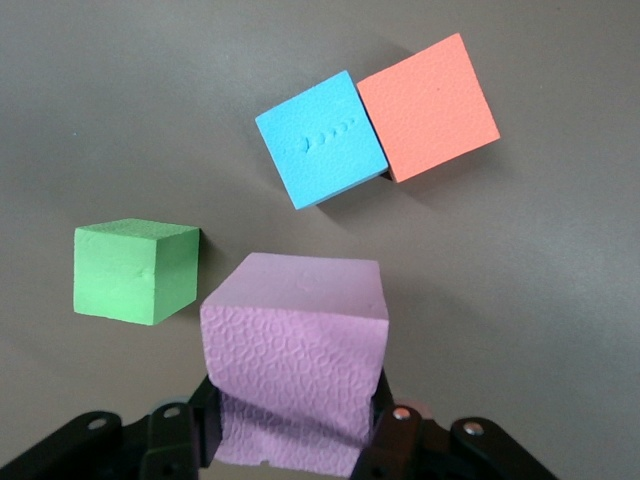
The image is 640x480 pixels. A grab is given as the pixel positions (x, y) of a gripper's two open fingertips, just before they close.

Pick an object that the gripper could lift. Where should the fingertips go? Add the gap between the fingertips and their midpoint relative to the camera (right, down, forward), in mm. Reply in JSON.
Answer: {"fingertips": [[156, 215], [165, 323]], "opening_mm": 80, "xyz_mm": [-118, 19, 281]}

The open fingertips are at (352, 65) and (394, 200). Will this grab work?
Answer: Yes

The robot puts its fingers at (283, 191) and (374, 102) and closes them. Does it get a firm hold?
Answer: No

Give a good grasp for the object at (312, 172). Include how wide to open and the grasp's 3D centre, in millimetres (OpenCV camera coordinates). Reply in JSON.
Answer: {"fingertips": [[345, 65], [400, 199]], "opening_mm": 90, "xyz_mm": [32, -70, 244]}

